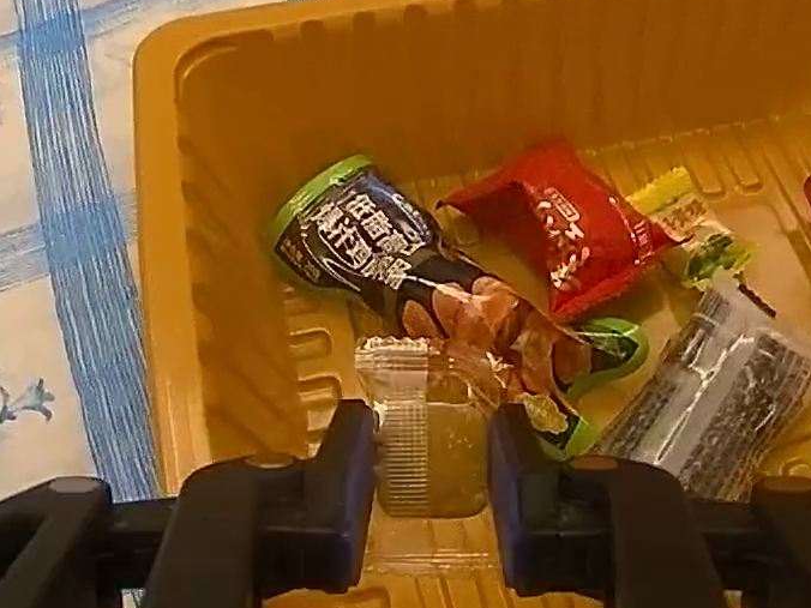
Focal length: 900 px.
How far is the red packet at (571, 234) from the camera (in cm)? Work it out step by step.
Actual size ~ 5.5 cm
Edge pixels: (504, 163), (625, 291)
Size in the image = sqrt((625 - 504)**2 + (291 - 163)**2) = 176 px
Depth = focal length * actual size / size in the image = 900 * 5.5 / 176 = 28.1 cm
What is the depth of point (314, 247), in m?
0.27
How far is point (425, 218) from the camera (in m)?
0.28
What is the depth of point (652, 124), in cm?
31.7
